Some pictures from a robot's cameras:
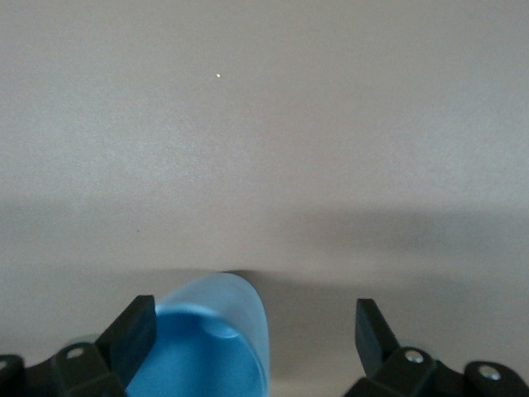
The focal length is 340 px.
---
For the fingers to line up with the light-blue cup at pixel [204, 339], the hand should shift 44 mm to the left.
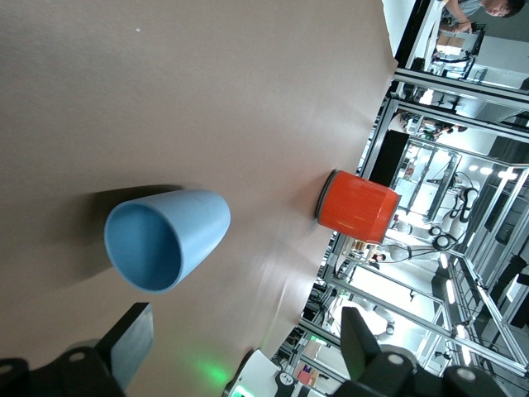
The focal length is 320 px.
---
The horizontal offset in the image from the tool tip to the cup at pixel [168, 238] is 88 mm to the left.
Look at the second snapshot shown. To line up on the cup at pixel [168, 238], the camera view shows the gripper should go up.
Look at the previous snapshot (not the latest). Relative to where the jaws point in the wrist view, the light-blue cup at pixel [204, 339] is 54 mm down.
